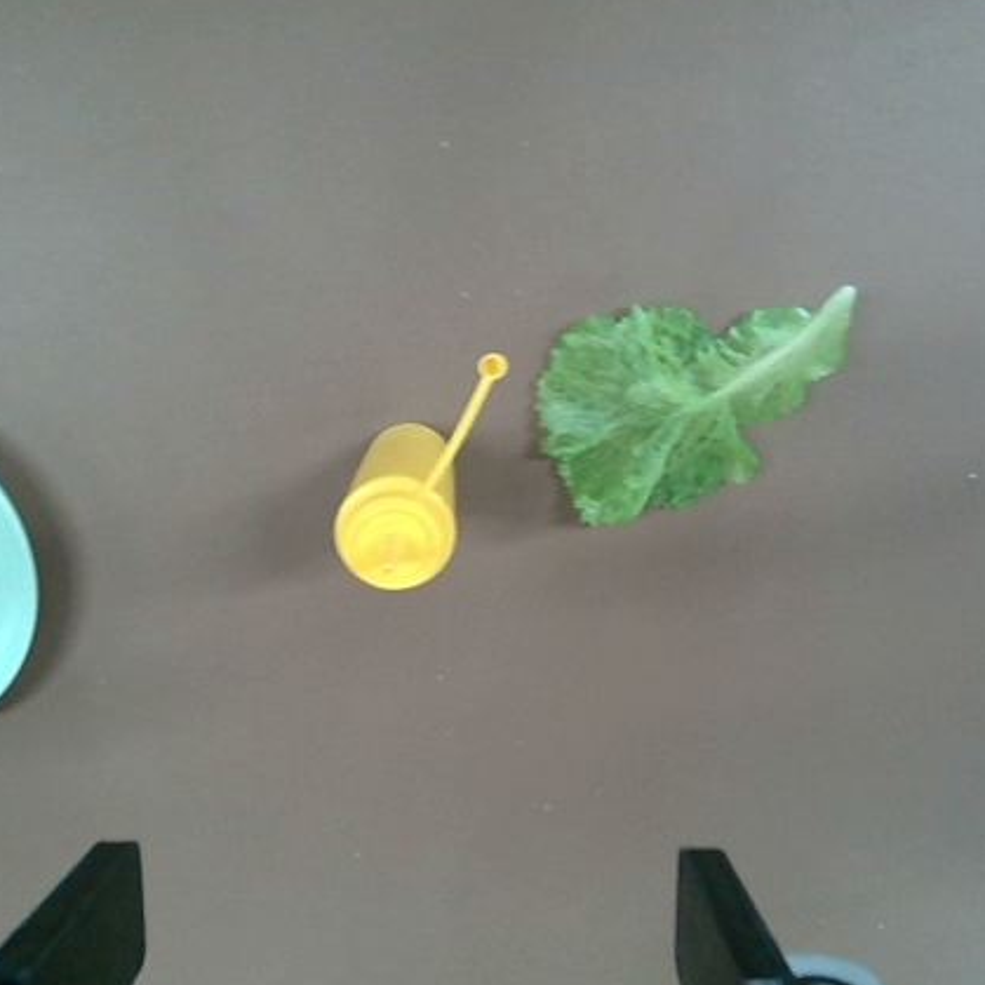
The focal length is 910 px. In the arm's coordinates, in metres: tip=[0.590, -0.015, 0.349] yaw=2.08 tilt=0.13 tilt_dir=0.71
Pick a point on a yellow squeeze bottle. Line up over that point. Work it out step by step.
Yellow squeeze bottle: pixel (396, 516)
Going straight down, the gripper lands at: (431, 565)
Offset right in the picture ~ -0.013 m
Offset up in the picture ~ 0.019 m
Picture right, in the arm's axes = (cos(yaw), sin(yaw)) = (cos(2.08), sin(2.08)) = (-0.487, 0.873)
Picture up, in the arm's axes = (-sin(yaw), cos(yaw)) = (-0.873, -0.487)
Move = offset right * picture right + offset up * picture up = -0.013 * (-0.487, 0.873) + 0.019 * (-0.873, -0.487) = (-0.010, -0.021) m
Target = tip + move = (0.590, -0.015) + (-0.010, -0.021) = (0.580, -0.036) m
Length of the move = sqrt((-0.010)**2 + (-0.021)**2) = 0.023 m
Already lined up (within 0.02 m)? 0.023 >= 0.02, so no
